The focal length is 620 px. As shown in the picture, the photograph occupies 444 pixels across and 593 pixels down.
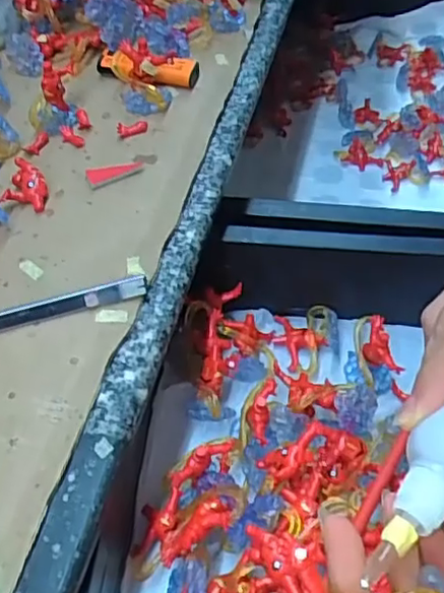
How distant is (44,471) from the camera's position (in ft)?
1.032

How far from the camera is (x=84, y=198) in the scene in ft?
1.358

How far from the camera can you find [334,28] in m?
0.898

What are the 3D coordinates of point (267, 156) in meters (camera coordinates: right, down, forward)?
(0.057, -0.176, 0.764)

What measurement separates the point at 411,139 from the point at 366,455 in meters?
0.474

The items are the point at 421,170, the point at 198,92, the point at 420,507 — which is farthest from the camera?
the point at 421,170

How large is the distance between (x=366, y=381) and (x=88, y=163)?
258mm

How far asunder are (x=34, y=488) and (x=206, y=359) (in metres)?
0.169

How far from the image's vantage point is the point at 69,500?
0.312 meters

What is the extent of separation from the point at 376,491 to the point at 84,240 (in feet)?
0.768

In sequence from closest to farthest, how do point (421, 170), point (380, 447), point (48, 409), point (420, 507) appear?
point (420, 507)
point (48, 409)
point (380, 447)
point (421, 170)

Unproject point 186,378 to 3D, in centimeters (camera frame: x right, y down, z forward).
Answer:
(-2.7, 6.0, 46.8)

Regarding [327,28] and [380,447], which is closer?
[380,447]

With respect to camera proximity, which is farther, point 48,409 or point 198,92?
point 198,92

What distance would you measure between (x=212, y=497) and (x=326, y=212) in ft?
0.813

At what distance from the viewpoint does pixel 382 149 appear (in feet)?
2.550

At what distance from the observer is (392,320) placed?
501 mm

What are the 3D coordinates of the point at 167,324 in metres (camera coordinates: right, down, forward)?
(-0.033, 0.016, 0.368)

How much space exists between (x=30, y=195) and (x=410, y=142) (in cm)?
51.4

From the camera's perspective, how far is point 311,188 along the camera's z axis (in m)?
0.751

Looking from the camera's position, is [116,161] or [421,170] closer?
[116,161]

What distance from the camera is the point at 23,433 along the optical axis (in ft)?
1.063

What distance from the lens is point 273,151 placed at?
0.769 m
